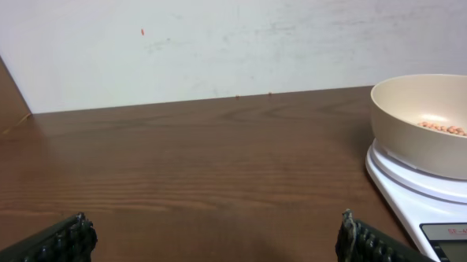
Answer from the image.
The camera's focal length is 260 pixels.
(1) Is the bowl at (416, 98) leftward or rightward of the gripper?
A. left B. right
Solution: B.
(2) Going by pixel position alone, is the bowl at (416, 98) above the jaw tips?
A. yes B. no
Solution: A.
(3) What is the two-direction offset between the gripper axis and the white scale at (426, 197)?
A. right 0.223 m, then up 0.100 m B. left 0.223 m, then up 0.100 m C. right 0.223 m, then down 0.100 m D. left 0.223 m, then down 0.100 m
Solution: C.
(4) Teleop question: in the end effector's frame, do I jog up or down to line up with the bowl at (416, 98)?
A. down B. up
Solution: A.
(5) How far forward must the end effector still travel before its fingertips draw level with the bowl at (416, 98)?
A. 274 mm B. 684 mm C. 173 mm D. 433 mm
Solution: A.
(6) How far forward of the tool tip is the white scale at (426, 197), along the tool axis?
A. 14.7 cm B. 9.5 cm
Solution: A.
